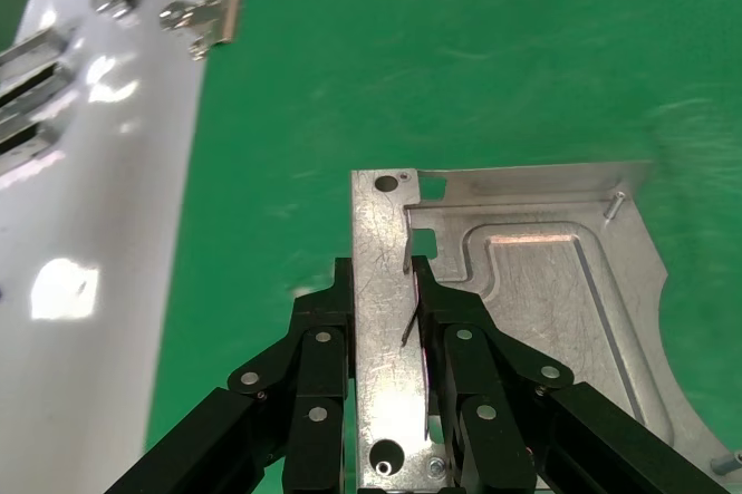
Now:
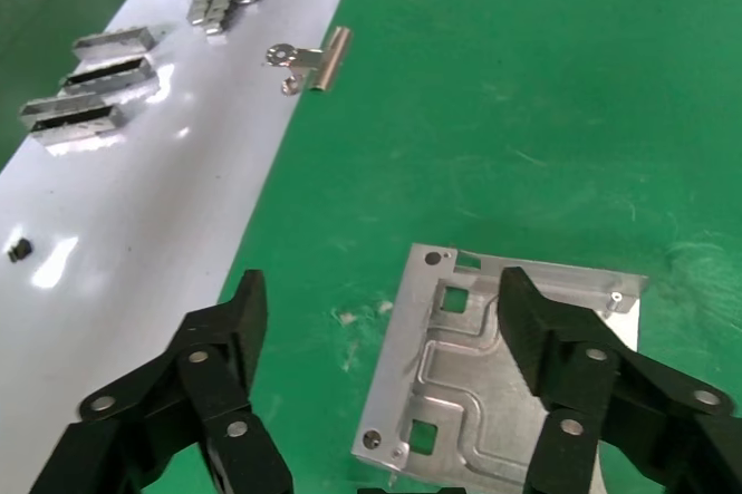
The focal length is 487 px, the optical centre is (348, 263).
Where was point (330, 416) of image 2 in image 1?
hidden
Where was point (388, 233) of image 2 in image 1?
[331, 184]
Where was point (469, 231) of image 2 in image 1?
[419, 154]
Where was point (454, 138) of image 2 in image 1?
[382, 56]
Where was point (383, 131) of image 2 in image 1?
[305, 70]
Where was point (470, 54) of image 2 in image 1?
out of view
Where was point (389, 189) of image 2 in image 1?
[323, 134]
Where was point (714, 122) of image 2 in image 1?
out of view
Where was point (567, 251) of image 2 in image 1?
[528, 152]
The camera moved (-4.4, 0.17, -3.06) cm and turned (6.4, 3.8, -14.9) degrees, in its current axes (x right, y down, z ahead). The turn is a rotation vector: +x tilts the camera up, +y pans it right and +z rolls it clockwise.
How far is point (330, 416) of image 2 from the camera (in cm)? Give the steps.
Same point in image 1: hidden, so can't triangulate
Depth by eye ≈ 24.6 cm
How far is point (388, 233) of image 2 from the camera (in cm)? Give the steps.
Same point in image 1: (331, 184)
Lens distortion: small
Corrected for the turn = (331, 184) rotated by (-6.4, -3.8, 14.9) degrees = (313, 232)
Shift in x = 313 − 388 = -75 px
Pixels from centre = 313 − 348 = -35 px
Depth = (focal length × move right − pixels from centre × move ahead) ÷ shift = (487 × (-4.4) − (-35) × (-3.06)) ÷ (-75) = (-2142.8 − 107.1) ÷ (-75) = -2249.9 ÷ (-75) = 30.0 cm
